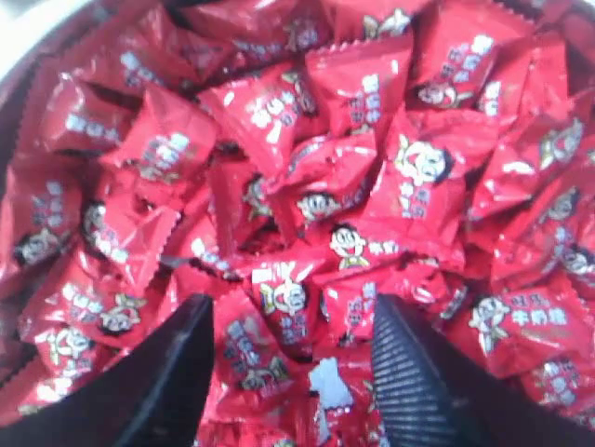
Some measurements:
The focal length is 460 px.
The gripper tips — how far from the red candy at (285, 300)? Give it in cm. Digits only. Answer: 1.5
